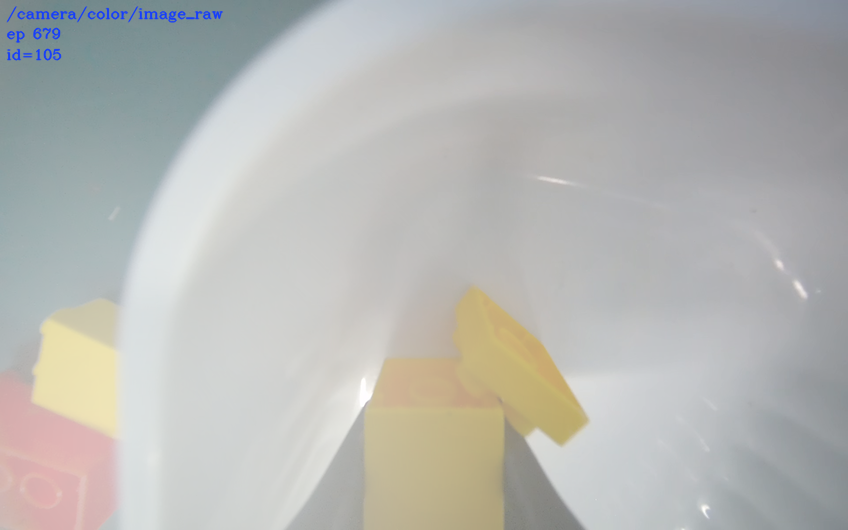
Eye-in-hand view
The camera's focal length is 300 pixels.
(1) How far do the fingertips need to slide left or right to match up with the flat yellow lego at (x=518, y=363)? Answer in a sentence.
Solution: The sideways correction needed to align the end effector with the flat yellow lego at (x=518, y=363) is 2.1 cm to the right.
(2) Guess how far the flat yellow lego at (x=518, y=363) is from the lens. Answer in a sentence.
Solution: Measured from the camera, the flat yellow lego at (x=518, y=363) is 6.5 cm away.
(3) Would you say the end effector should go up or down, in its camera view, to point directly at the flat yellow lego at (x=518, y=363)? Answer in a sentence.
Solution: Seen from the hand camera, aiming at the flat yellow lego at (x=518, y=363) calls for a shift up.
